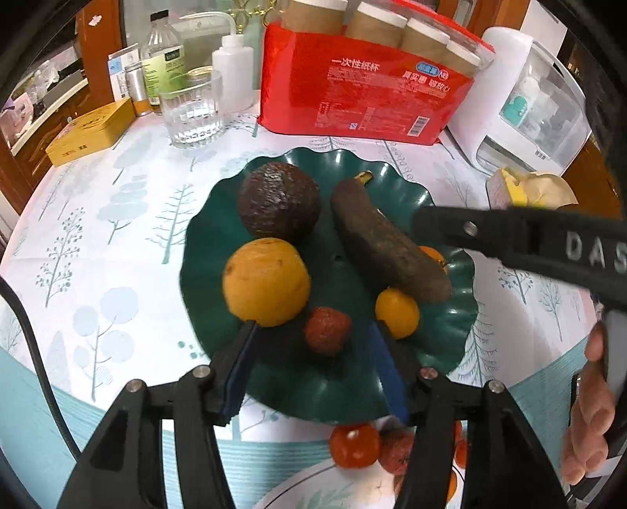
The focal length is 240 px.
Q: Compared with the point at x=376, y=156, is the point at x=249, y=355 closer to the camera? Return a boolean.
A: True
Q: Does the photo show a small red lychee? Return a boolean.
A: True
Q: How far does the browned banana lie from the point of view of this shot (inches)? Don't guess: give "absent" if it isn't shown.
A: 5.9
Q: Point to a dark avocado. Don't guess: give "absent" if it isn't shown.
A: x=279, y=200
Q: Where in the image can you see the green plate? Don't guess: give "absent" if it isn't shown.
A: x=451, y=313
